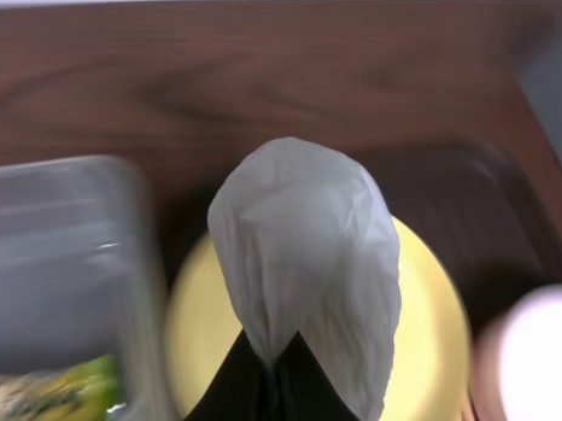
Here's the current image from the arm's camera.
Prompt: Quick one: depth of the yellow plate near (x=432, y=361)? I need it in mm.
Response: 254

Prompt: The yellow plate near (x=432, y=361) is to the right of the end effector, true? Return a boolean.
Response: True

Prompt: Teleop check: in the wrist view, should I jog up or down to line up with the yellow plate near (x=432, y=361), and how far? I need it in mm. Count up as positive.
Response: -131

